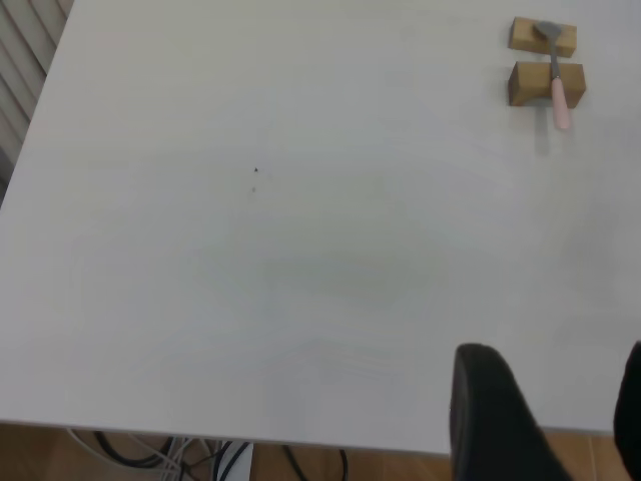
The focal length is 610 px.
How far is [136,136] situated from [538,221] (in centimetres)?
37.0

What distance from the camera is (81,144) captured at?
0.569 m

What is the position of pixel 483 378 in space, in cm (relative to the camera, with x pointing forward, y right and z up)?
(10.8, 2.7, -2.3)

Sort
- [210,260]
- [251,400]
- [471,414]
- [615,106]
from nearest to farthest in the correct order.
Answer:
[471,414], [251,400], [210,260], [615,106]

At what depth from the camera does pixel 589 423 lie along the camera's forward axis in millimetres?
457

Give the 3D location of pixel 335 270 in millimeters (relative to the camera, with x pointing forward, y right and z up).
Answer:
(512, 7, -19)

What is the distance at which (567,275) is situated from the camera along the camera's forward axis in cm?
50.9

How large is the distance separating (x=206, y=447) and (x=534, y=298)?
104.5cm

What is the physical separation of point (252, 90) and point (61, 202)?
0.669ft

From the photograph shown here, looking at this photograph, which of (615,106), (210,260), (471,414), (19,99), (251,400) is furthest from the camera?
(19,99)

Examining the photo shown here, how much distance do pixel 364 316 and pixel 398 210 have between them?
0.337ft

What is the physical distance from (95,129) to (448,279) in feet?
1.151

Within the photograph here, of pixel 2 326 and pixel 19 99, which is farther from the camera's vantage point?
pixel 19 99

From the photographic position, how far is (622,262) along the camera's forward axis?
0.514m

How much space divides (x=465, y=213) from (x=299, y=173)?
0.495ft

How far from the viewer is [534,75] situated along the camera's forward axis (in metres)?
0.564

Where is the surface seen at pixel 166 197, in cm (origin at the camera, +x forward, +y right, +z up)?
(54.4, -14.2, 4.4)

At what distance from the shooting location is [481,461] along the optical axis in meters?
0.084

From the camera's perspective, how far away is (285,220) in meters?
0.533

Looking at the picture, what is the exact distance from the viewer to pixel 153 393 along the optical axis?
470 mm

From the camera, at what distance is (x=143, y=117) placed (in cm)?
58.3

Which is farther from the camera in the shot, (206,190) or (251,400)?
(206,190)

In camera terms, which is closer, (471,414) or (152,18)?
(471,414)
